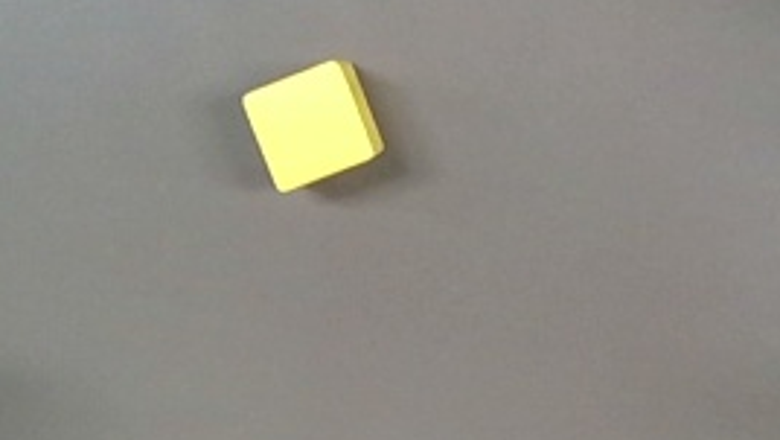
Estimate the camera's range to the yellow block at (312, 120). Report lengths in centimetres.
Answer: around 52.5 centimetres
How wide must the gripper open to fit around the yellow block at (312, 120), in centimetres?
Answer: around 5.5 centimetres
